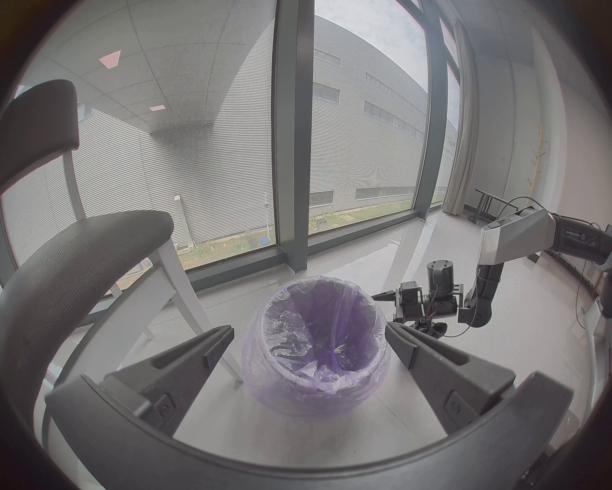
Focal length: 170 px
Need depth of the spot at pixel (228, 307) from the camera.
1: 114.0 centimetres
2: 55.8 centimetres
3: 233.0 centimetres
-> 2: 55.8 centimetres
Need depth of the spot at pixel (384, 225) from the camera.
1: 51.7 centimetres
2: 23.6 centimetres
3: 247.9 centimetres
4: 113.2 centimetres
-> 4: 113.2 centimetres
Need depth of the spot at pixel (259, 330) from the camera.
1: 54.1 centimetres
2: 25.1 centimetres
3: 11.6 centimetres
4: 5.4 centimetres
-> 2: 25.1 centimetres
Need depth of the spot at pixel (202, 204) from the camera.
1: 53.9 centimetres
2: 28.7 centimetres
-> 1: 53.9 centimetres
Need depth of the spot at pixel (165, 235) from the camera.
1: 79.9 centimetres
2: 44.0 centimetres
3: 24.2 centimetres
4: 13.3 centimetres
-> 4: 13.3 centimetres
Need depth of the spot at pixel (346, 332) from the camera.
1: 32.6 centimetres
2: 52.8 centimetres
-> 1: 32.6 centimetres
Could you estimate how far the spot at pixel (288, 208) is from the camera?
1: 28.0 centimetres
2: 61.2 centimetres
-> 2: 61.2 centimetres
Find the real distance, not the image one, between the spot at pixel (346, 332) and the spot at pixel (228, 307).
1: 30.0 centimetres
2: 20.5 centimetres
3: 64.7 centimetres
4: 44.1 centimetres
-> 4: 44.1 centimetres
